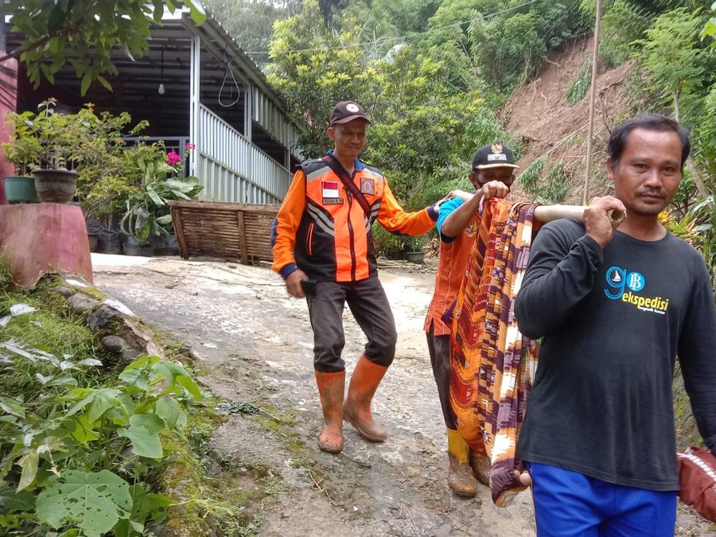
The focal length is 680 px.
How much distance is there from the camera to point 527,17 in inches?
721

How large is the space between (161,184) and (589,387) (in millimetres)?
9046

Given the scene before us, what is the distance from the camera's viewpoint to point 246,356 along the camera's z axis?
5300mm

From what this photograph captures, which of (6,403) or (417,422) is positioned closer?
(6,403)

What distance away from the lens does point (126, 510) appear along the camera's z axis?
249 cm

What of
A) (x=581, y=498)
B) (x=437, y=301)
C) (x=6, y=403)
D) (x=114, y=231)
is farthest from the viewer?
(x=114, y=231)

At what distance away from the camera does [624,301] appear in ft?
5.84

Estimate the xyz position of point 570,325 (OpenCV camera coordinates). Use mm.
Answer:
(580, 157, 1835)

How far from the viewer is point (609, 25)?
44.2 feet

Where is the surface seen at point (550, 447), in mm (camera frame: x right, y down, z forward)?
(507, 472, 1773)

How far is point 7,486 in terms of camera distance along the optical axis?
246cm

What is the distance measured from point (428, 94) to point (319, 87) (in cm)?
229

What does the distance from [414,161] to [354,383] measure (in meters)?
9.94

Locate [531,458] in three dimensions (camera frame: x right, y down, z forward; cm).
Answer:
(46, 51, 180)

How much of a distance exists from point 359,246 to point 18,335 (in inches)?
85.1

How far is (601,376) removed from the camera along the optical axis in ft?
5.77

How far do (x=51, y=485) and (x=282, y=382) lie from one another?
2558mm

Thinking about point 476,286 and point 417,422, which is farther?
point 417,422

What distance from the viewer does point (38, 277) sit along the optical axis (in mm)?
5679

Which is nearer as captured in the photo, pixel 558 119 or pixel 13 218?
pixel 13 218

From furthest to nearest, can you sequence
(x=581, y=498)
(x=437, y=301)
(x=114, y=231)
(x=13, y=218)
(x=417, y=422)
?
(x=114, y=231) → (x=13, y=218) → (x=417, y=422) → (x=437, y=301) → (x=581, y=498)

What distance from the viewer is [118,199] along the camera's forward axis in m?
9.73

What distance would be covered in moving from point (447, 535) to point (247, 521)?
0.94 metres
